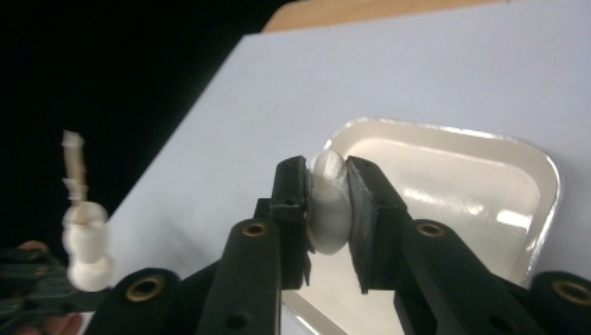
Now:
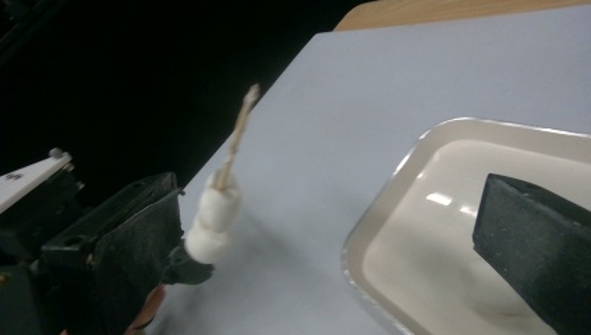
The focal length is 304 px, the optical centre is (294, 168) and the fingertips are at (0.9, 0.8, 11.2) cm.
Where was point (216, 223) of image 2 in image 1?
[84, 254]
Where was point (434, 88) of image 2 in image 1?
[346, 88]
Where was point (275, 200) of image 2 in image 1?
[199, 209]
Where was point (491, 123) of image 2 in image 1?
[386, 122]
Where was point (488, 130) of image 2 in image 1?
[386, 128]
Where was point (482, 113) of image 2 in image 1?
[388, 111]
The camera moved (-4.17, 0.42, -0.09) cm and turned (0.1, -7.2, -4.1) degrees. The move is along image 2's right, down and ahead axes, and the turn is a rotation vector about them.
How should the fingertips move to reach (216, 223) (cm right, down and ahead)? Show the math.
Same point in image 1: (84, 254)
Lens distortion: small
Without the rotation = (84, 254) rotated by (-0.1, 7.2, 4.1) degrees = (131, 235)
Shift in x = 131 − 216 = -85 px
Pixels from centre = 131 − 294 = -163 px
Depth = (focal length × move right − pixels from centre × move ahead) ÷ shift = (304 × (-4.17) − (-163) × (-0.09)) ÷ (-85) = (-1267.68 − 14.67) ÷ (-85) = -1282.35 ÷ (-85) = 15.1 cm
Right of the camera = (x − centre x) × depth ÷ focal length = (216 − 294) × 15.1 ÷ 304 = -3.9 cm
Down from the camera = (y − centre y) × depth ÷ focal length = (223 − 168) × 15.1 ÷ 304 = 2.7 cm
From the fingertips = (right, down, depth) − fingertips = (-3.9, 2.7, 15.1) − (0.9, 0.8, 11.2) = (-4.8, 1.9, 3.9) cm
Between the fingers? no
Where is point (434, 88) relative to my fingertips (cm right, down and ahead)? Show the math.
Same point in image 1: (346, 88)
Lens distortion: small
Without the rotation = (346, 88) rotated by (-0.1, 7.2, 4.1) degrees = (392, 92)
Shift in x = 392 − 434 = -42 px
Pixels from centre = 392 − 294 = 98 px
Depth = (focal length × move right − pixels from centre × move ahead) ÷ shift = (304 × (-4.17) − 98 × (-0.09)) ÷ (-42) = (-1267.68 − (-8.82)) ÷ (-42) = -1258.86 ÷ (-42) = 30.0 cm
Right of the camera = (x − centre x) × depth ÷ focal length = (434 − 294) × 30.0 ÷ 304 = 13.8 cm
Down from the camera = (y − centre y) × depth ÷ focal length = (88 − 168) × 30.0 ÷ 304 = -7.9 cm
From the fingertips = (right, down, depth) − fingertips = (13.8, -7.9, 30.0) − (0.9, 0.8, 11.2) = (12.9, -8.7, 18.8) cm
Between the fingers? no
